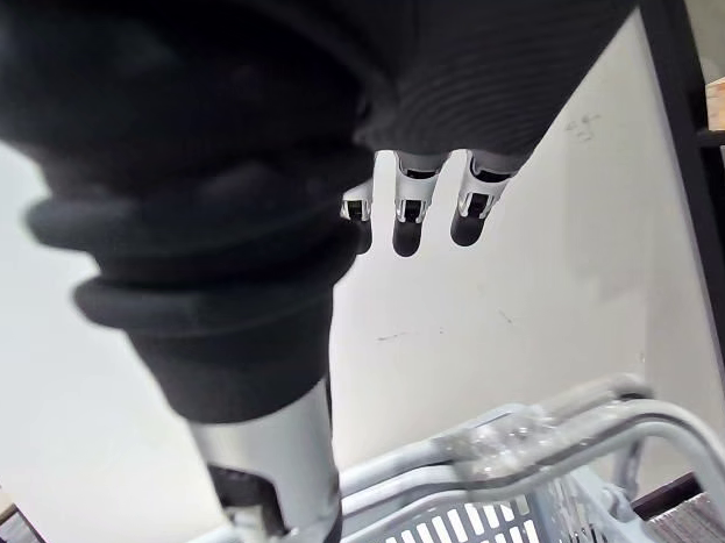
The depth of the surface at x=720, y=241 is fifty-six centimetres.
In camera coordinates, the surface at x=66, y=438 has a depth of fifty-four centimetres.
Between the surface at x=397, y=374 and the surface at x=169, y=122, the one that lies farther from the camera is the surface at x=397, y=374.
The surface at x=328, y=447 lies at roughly ten centimetres from the camera.
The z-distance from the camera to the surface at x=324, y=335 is nine centimetres.
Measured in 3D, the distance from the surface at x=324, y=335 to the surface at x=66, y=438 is sixty-nine centimetres.
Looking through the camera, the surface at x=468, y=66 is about seven centimetres away.
